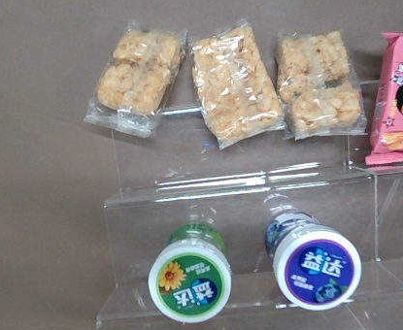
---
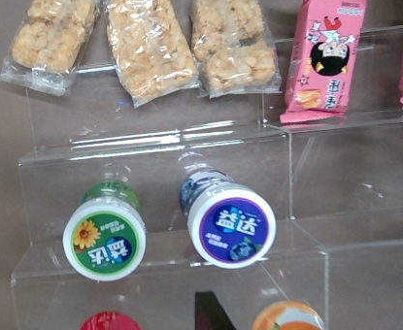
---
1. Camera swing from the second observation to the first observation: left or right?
left
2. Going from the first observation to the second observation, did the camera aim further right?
yes
